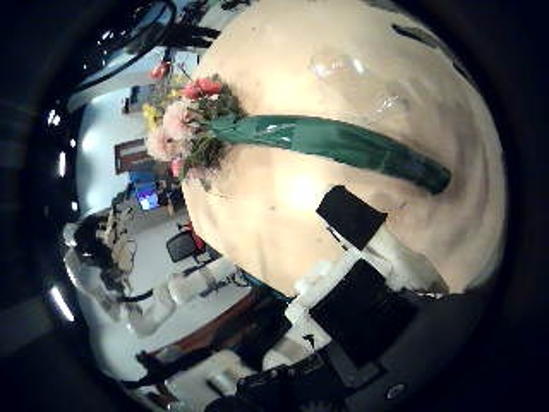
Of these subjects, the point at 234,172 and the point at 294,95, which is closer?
the point at 294,95

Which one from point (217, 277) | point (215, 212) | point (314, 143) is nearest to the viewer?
point (314, 143)

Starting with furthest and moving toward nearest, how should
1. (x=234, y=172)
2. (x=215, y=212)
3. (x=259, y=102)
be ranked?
(x=215, y=212) → (x=234, y=172) → (x=259, y=102)

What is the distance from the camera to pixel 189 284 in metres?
0.413

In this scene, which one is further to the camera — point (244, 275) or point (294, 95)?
point (244, 275)

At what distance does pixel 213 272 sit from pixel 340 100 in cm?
64.2

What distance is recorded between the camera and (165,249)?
1874mm

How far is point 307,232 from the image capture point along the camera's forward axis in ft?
0.623

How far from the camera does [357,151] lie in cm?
8.7

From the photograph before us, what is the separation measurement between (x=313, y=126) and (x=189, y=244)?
101.32 inches

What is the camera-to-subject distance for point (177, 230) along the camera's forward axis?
86.47 inches

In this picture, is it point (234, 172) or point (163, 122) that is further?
point (234, 172)

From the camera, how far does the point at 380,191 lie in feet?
0.362

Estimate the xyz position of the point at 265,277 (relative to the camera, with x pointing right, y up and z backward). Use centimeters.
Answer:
(-1.5, -20.1, -32.2)

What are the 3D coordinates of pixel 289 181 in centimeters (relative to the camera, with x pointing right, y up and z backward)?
(2.7, 3.2, -18.6)

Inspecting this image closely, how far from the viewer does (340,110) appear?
0.363ft

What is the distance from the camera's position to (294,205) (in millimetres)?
193

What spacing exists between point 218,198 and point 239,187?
0.403 ft

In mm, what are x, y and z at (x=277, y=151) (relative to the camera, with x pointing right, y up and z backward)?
(9, 76, -184)

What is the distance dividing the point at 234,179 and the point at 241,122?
0.503 feet

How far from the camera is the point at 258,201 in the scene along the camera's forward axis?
0.807 feet

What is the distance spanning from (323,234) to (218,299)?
2074mm

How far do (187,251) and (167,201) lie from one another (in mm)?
1183
